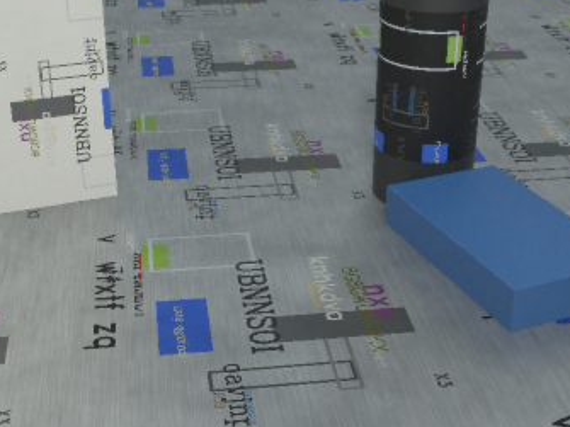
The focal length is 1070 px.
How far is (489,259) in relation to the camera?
2.175 feet

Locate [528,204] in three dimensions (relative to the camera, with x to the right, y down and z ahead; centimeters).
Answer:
(16.6, -0.6, 73.1)

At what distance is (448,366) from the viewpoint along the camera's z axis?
24.16 inches

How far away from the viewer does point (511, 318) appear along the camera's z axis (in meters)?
0.640

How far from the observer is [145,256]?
73.0 centimetres

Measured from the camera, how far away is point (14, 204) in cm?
78.6

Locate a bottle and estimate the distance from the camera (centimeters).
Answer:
(433, 2), 71.9 centimeters

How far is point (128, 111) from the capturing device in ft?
3.180

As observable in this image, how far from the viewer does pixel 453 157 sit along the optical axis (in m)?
0.773

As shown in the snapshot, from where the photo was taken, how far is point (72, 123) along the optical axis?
775 millimetres
